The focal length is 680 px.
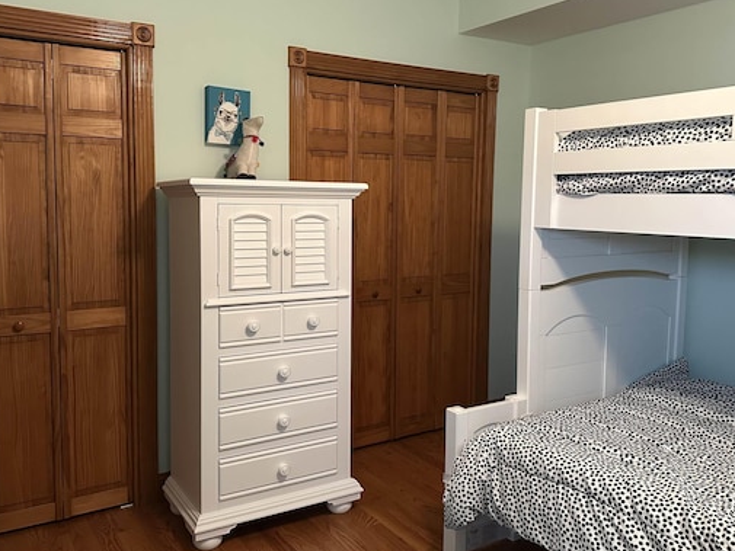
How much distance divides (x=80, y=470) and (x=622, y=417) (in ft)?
6.99

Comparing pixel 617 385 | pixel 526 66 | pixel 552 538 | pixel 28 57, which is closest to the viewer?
pixel 552 538

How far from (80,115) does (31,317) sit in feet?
2.66

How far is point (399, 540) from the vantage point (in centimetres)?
265

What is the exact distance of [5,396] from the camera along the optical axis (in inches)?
102

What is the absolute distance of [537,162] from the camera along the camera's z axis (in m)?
2.54

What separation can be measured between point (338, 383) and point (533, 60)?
225 centimetres

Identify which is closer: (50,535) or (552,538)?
(552,538)

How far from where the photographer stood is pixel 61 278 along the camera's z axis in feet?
8.64

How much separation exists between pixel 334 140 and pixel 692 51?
1691 millimetres

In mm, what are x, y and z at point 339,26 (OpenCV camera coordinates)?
(-131, -1178, 3156)

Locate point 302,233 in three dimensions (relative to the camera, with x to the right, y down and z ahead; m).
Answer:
(-0.26, -0.17, 2.63)

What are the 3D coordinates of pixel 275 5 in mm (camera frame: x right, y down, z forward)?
(-408, -1205, 2958)

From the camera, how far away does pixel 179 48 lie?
9.01ft

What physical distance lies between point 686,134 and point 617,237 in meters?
0.78

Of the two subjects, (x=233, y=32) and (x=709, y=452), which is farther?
(x=233, y=32)

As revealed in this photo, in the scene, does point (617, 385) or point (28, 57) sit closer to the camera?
point (28, 57)

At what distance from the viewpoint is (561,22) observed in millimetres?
3343

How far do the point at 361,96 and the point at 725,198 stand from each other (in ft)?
5.91

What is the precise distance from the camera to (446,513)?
2433mm

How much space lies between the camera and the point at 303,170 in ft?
10.3

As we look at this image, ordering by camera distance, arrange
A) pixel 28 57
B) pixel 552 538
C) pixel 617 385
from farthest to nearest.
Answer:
pixel 617 385 → pixel 28 57 → pixel 552 538

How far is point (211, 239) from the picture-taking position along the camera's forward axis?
7.96ft
